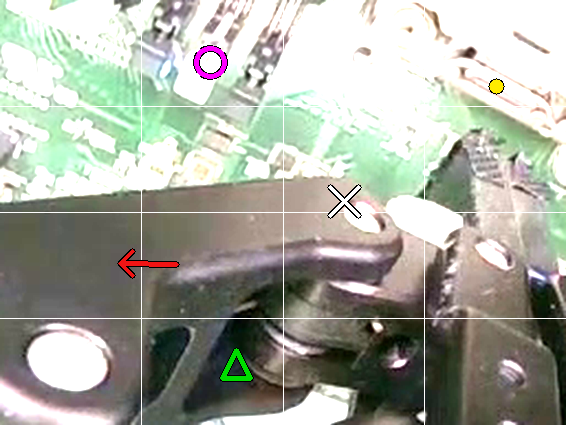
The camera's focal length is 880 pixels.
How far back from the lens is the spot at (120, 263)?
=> 9 cm.
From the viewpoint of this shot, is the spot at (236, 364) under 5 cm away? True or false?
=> False.
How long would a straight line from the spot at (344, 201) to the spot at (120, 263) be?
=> 4 cm.
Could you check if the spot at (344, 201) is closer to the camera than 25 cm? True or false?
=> True.
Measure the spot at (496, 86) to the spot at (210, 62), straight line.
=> 6 cm.
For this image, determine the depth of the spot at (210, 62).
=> 18 cm.
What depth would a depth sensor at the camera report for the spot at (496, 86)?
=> 19 cm.
